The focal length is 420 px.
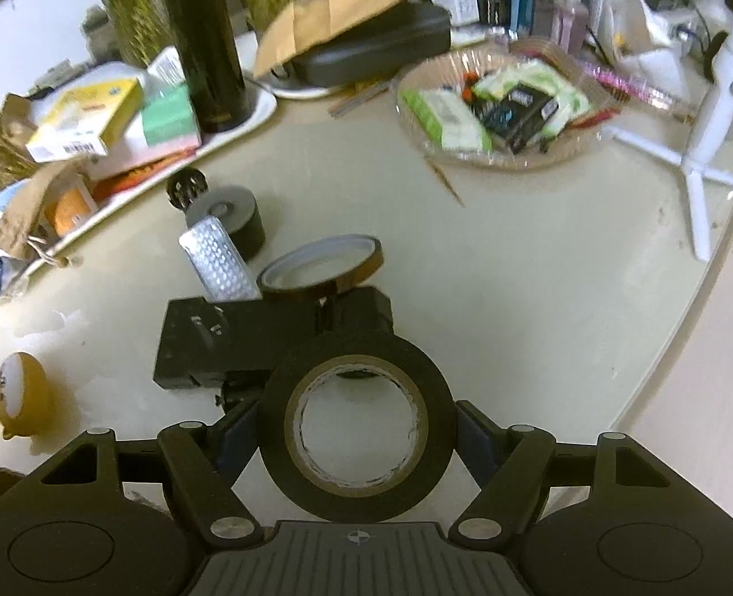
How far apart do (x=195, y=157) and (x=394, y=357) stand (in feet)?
1.190

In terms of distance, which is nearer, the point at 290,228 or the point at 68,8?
the point at 290,228

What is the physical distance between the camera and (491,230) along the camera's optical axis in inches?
13.15

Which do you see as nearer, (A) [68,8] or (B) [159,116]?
(B) [159,116]

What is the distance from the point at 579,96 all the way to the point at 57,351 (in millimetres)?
580

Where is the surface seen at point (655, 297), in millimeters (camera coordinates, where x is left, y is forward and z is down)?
(-239, 288, -2)

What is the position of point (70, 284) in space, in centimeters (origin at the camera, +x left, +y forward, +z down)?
(28.4, 33.2, -1.4)

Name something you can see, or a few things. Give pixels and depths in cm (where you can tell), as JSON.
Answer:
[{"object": "black block", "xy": [228, 333], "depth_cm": 25.6}, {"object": "glossy black tape roll", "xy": [356, 431], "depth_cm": 24.9}, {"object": "smooth cream tabletop", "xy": [531, 281], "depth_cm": 30.3}, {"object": "amber tape roll", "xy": [318, 274]}]

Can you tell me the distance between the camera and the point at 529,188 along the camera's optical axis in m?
0.362

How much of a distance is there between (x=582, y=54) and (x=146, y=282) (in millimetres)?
657

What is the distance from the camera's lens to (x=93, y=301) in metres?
0.319

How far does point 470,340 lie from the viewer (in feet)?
0.916

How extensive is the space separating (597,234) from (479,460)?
0.985 feet

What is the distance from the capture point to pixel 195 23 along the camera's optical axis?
1.085 feet

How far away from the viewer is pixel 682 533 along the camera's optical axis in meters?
0.045

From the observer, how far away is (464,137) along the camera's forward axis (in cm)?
36.6

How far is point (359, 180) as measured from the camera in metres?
0.378

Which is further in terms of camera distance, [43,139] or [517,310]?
[43,139]
